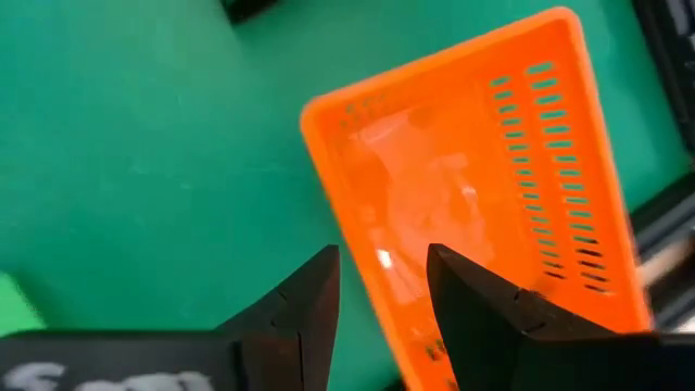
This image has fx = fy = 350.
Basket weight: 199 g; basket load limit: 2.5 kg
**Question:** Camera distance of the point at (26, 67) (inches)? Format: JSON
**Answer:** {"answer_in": 5.8}

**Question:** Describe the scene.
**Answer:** A bright plastic container with slotted sides sits at an angle on a green surface. Two black gripper fingers reach in from the bottom edge, spread apart over its near side. Parts of dark objects show at the right and top edges, and a light green item is at the lower left.

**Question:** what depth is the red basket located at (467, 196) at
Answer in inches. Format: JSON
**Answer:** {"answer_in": 7.6}

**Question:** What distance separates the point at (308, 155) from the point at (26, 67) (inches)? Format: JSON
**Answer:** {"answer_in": 4.9}

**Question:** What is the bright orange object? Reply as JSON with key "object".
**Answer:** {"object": "plastic basket"}

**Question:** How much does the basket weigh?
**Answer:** 199 g

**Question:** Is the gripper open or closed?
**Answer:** Open

